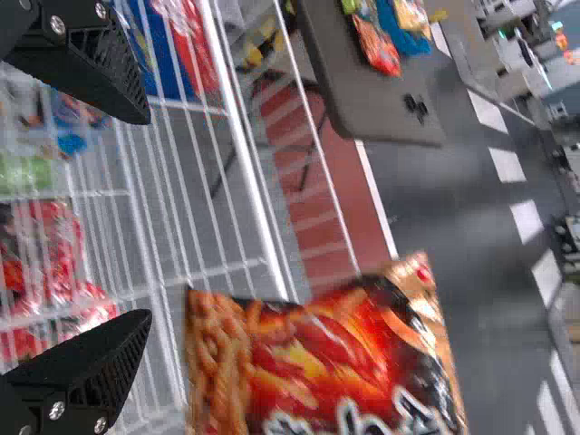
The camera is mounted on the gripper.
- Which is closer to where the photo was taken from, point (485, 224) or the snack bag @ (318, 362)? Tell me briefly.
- The snack bag @ (318, 362).
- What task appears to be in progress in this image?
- Handling packaged snacks near a wire basket
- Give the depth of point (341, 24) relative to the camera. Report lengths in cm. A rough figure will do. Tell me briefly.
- It's 107 cm away.
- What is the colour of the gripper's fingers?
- Black
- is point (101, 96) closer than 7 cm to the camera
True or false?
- False
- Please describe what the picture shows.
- A black two-fingered gripper is positioned over a white wire basket holding colourful packages, with a snack bag beside it and a table and a floor with white markings in the background.
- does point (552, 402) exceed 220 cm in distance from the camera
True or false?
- True
